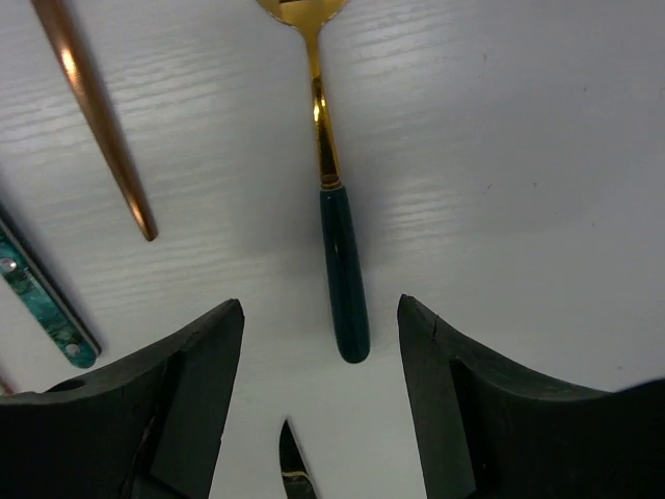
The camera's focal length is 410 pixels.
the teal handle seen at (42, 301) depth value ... 0.172 m
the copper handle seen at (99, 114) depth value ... 0.144 m
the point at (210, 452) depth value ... 0.110 m
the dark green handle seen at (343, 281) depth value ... 0.173 m
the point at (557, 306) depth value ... 0.197 m
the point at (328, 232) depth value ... 0.165 m
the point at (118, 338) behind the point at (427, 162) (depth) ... 0.026 m
